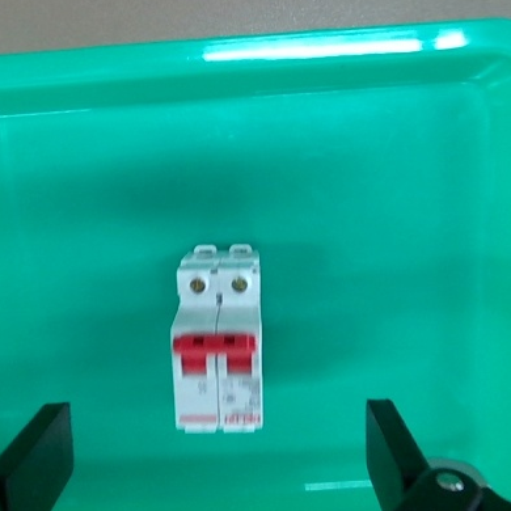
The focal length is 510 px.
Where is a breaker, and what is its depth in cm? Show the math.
Pixel: (215, 332)
Edge pixels: (172, 339), (260, 338)
Apparent size = √((260 − 172)² + (339 − 338)²) = 88 px
True size ≈ 3.5 cm
Distance from the camera = focal length × true size ÷ apparent size = 510 × 3.5 ÷ 88 = 20.3 cm
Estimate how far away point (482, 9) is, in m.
0.235
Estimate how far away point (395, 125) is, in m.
0.246
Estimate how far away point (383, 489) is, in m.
0.129
